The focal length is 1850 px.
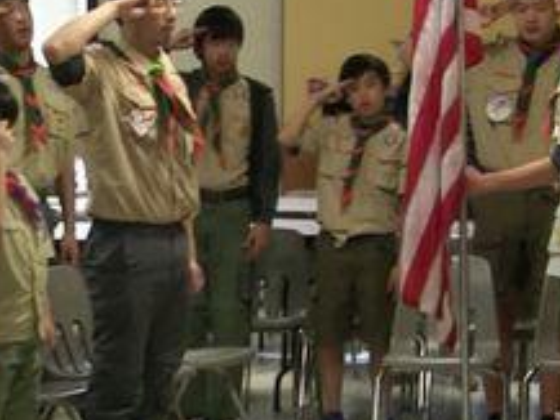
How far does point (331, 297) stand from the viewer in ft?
24.9

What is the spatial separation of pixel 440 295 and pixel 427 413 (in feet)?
6.25

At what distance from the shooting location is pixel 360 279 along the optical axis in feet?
24.8

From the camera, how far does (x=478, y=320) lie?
6.80 meters

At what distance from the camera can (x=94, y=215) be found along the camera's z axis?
18.5ft

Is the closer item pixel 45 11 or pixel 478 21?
pixel 478 21

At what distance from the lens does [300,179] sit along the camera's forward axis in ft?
31.6

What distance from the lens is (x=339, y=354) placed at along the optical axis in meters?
7.53

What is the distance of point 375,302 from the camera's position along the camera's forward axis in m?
7.53

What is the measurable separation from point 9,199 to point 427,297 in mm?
1454

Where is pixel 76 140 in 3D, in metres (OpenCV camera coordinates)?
(-0.64, -0.22, 5.80)

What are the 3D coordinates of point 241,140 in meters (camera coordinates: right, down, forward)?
(-0.16, -0.29, 7.66)

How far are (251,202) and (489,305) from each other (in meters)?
1.28

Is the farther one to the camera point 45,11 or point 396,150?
point 45,11

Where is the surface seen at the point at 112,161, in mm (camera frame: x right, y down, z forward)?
(-505, -149, 5567)

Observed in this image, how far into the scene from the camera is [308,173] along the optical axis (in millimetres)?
9627

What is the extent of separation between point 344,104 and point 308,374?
1.17 m

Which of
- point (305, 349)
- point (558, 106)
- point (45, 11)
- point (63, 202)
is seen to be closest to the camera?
point (558, 106)

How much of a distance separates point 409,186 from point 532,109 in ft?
5.31

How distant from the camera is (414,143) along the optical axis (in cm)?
579

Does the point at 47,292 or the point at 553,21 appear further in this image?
the point at 553,21

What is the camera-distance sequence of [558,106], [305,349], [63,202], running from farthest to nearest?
[305,349]
[63,202]
[558,106]

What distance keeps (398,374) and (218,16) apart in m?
1.68
